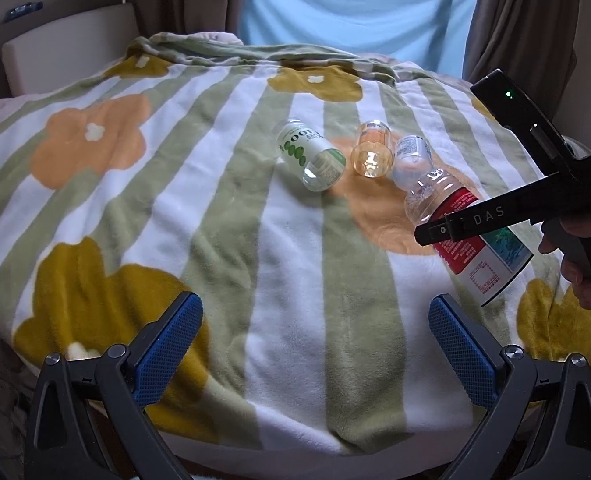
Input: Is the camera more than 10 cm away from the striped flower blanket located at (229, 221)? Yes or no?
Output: yes
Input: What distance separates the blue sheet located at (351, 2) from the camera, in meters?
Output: The blue sheet located at (351, 2) sits about 0.79 m away.
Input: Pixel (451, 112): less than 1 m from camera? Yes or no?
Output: yes
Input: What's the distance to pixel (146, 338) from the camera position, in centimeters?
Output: 8 cm from the camera.
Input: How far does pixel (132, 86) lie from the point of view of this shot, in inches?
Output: I'd estimate 19 in.
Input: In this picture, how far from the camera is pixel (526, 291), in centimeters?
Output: About 24 cm.
